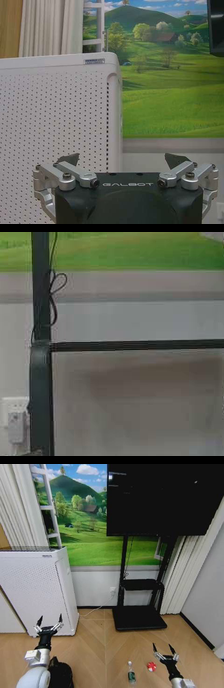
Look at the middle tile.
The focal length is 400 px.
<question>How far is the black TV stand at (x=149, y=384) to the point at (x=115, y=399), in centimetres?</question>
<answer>10.4 centimeters</answer>
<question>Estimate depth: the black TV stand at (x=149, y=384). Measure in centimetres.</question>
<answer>113.6 centimeters</answer>
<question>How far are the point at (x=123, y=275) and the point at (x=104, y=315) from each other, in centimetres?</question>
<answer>12.3 centimeters</answer>
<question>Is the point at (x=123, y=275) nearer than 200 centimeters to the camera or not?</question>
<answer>yes</answer>
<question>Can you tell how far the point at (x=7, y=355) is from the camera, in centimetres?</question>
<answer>111.4 centimeters</answer>
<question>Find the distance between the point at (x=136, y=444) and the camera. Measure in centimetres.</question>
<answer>113.8 centimeters</answer>
